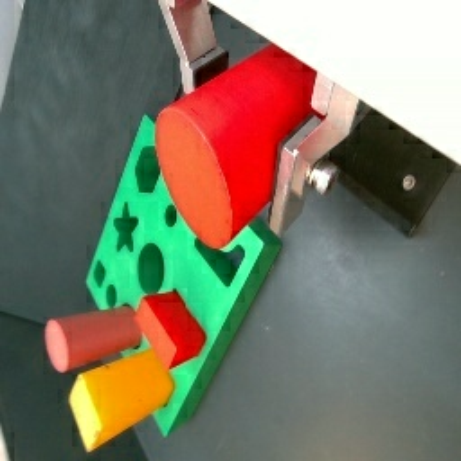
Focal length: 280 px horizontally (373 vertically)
What depth would a depth sensor at the camera report for the red square block?

11.9 inches

Does the width of the red square block exceed 4 inches?

no

